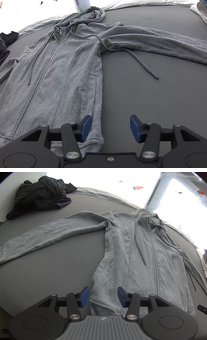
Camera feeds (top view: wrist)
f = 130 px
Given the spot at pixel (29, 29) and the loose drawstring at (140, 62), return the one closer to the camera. the loose drawstring at (140, 62)
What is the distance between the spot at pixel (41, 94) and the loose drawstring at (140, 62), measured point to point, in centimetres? 23.7 centimetres
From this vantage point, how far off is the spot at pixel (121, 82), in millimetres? 257 millimetres
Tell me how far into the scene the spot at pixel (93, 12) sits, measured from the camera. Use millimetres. 531 millimetres
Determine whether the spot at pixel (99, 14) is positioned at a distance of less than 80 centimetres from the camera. yes
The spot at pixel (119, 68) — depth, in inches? 11.2 inches
